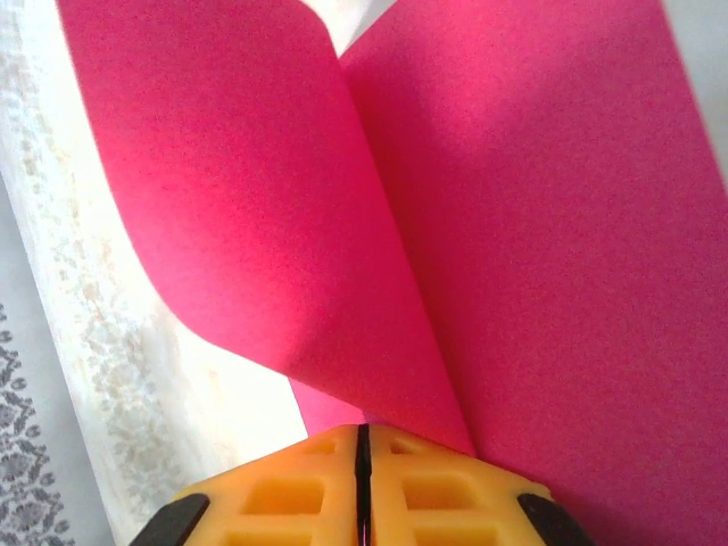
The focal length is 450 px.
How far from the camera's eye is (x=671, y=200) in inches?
1.88

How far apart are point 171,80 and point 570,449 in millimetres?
78

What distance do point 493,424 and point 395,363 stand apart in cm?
1.9

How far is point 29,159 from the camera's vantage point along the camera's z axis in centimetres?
35.7

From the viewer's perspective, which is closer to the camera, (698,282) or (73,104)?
(698,282)

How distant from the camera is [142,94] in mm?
62

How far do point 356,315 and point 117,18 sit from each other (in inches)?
2.15

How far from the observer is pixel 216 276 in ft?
0.218

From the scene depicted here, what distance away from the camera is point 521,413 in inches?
2.72

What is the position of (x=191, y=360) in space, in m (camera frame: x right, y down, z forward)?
(-0.066, 0.032, 0.172)

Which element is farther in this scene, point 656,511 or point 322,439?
point 322,439

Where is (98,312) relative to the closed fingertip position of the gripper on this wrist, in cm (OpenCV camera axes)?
(-17.2, -1.3, 19.3)

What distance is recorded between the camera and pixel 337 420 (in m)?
0.104

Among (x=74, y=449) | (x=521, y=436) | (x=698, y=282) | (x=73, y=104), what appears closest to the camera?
(x=698, y=282)

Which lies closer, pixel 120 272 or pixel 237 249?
pixel 237 249

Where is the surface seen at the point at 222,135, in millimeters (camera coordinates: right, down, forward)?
(-21, -21, 65)

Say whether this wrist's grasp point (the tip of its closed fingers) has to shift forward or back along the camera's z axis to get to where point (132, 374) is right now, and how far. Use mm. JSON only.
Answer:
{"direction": "forward", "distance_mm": 160}

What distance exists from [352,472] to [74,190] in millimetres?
262

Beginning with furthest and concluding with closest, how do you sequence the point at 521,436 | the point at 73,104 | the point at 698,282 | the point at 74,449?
1. the point at 74,449
2. the point at 73,104
3. the point at 521,436
4. the point at 698,282

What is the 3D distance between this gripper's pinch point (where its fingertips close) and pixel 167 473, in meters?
0.201

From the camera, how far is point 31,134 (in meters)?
0.321

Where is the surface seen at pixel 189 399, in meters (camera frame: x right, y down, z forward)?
(-0.073, 0.051, 0.186)

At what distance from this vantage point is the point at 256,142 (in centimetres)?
6.7

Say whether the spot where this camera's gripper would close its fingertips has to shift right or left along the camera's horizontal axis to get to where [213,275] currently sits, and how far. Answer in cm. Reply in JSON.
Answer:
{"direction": "left", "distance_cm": 2.3}

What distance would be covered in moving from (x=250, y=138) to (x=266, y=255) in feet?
0.058

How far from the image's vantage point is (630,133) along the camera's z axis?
4.9cm

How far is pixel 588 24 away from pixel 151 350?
214mm
